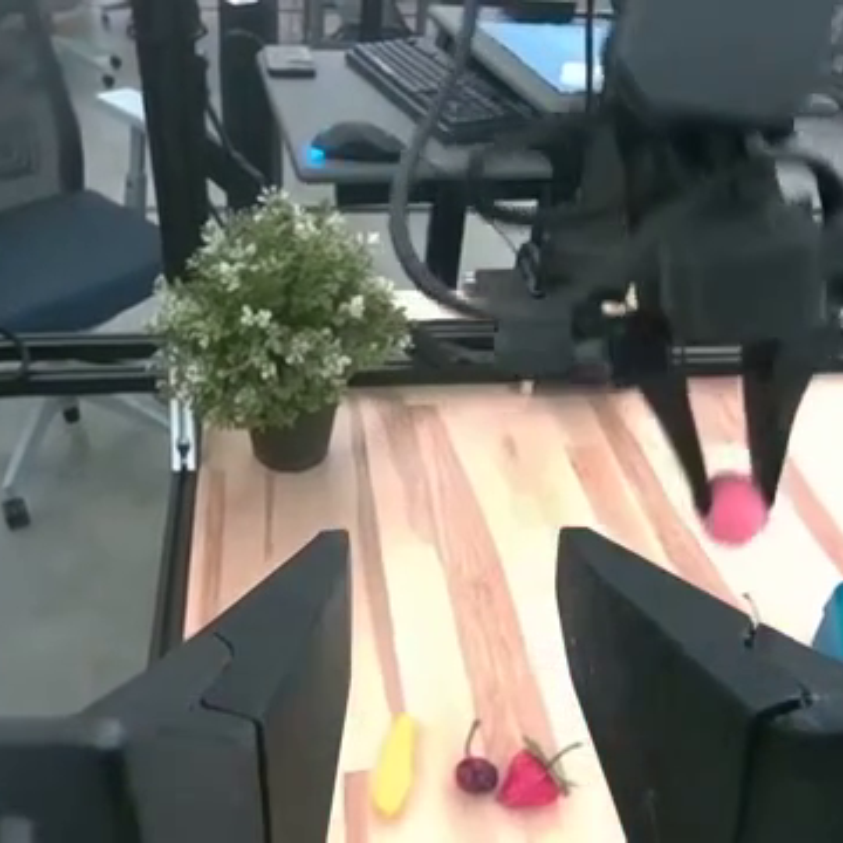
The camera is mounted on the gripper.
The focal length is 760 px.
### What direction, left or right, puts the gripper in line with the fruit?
right

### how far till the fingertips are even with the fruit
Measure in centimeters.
20

